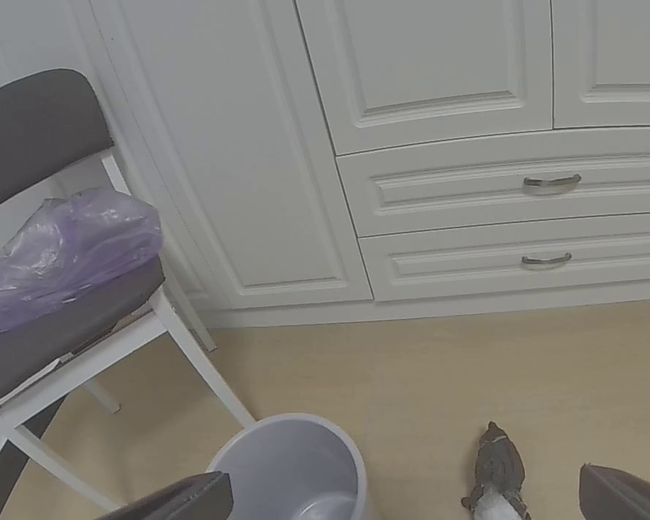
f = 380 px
- For this image, determine the depth of pixel (290, 104). Measure in cm. Leave out the unit.
= 67.1
- Need to know the nearer one: pixel (432, 344) or pixel (642, 44).
= pixel (642, 44)
- Let me check the distance from pixel (639, 202) to pixel (642, 44). Measure in cm. Leave out the unit.
= 30.5
